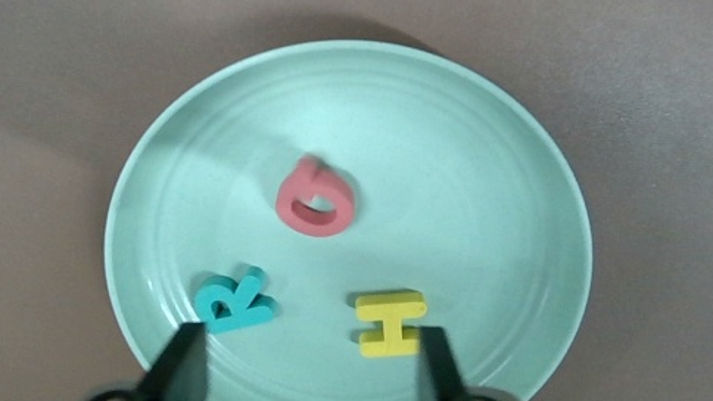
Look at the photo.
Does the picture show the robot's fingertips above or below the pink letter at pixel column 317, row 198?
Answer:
below
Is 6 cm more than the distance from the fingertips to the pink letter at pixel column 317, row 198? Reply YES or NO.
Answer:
NO
